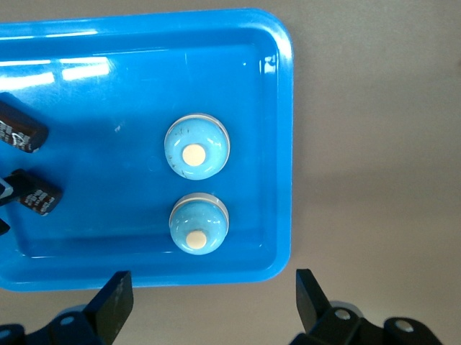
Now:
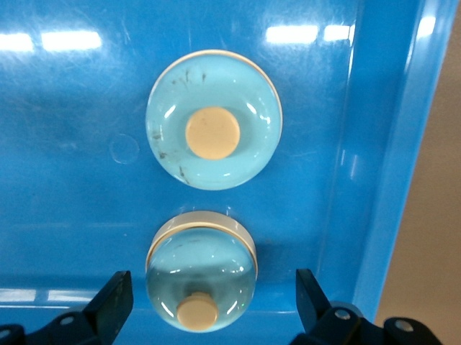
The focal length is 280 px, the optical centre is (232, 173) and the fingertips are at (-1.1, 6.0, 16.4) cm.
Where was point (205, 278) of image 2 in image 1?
[199, 223]
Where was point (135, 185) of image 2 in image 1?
[160, 182]
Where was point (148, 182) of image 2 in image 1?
[167, 179]
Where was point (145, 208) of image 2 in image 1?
[167, 193]
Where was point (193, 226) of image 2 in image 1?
[192, 200]
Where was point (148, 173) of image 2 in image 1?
[167, 175]
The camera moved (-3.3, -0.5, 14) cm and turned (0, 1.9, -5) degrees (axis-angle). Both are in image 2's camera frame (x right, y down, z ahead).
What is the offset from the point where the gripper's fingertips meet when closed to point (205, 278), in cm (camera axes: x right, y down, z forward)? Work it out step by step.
Same point in image 1: (199, 223)
Lens distortion: small
With the camera's turn undone = (199, 223) rotated by (0, -1.9, 5) degrees = (185, 220)
Parallax in y = 220 - 278 = -58 px
Pixels from centre = 220 - 173 = 47 px
Depth = (focal length · move down - pixels from centre · move ahead) / parallax = (280 · (-0.5) - 47 · 14) / (-58) = (-140 - 658) / (-58) = -798 / (-58) = 13.8 cm
Right of the camera = (x - centre x) · depth / focal length = (205 - 232) · 13.8 / 280 = -1.3 cm
Down from the camera = (y - centre y) · depth / focal length = (278 - 173) · 13.8 / 280 = 5.2 cm
From the fingertips = (right, down, depth) - fingertips = (-1.3, 5.2, 13.8) - (-1.1, 6.0, 16.4) = (-0.2, -0.8, -2.6) cm
Is that point where the fingertips would close? maybe
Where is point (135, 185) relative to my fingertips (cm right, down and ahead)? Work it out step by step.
Same point in image 1: (160, 182)
Lens distortion: small
With the camera's turn undone = (160, 182) rotated by (0, -1.9, 5) degrees = (150, 175)
Parallax in x = 150 - 135 = 15 px
Pixels from centre = 150 - 232 = -82 px
Depth = (focal length · move right - pixels from centre · move ahead) / parallax = (280 · (-3.3) - (-82) · 14) / 15 = (-924 - (-1148)) / 15 = 224 / 15 = 14.9 cm
Right of the camera = (x - centre x) · depth / focal length = (135 - 232) · 14.9 / 280 = -5.2 cm
Down from the camera = (y - centre y) · depth / focal length = (185 - 173) · 14.9 / 280 = 0.6 cm
From the fingertips = (right, down, depth) - fingertips = (-5.2, 0.6, 14.9) - (-1.1, 6.0, 16.4) = (-4.1, -5.4, -1.5) cm
Is that point where the fingertips would close? no
